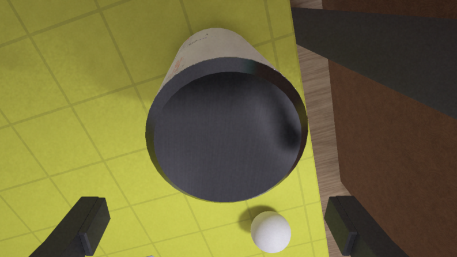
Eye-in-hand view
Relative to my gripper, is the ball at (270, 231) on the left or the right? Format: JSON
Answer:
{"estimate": "right"}
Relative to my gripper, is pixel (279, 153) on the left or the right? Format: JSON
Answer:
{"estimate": "right"}
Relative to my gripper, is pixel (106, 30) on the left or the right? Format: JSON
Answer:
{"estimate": "left"}
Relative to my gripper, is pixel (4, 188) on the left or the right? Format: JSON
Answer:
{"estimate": "left"}
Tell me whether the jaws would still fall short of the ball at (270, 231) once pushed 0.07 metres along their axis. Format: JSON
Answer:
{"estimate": true}
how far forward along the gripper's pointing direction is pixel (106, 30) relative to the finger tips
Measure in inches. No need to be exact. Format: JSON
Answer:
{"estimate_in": 6}
